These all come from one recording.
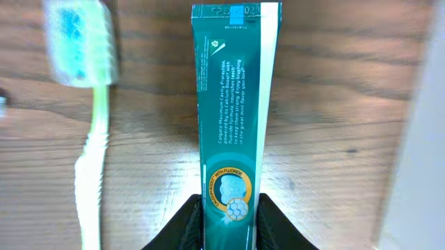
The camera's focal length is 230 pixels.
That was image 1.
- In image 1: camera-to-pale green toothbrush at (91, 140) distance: 0.12 m
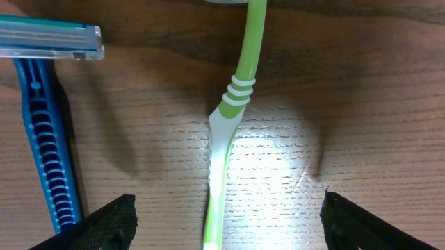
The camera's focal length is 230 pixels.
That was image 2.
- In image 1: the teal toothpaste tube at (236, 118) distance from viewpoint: 0.07 m
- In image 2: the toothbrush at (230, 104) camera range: 0.08 m
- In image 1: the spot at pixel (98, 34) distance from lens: 0.09 m
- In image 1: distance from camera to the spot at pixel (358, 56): 0.11 m
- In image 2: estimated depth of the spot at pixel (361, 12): 0.07 m
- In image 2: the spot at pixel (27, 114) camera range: 0.08 m
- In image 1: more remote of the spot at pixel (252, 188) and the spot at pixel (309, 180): The spot at pixel (309, 180)
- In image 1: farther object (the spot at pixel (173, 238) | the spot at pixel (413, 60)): The spot at pixel (413, 60)
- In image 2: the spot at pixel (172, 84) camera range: 0.08 m
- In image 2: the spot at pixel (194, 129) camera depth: 0.09 m
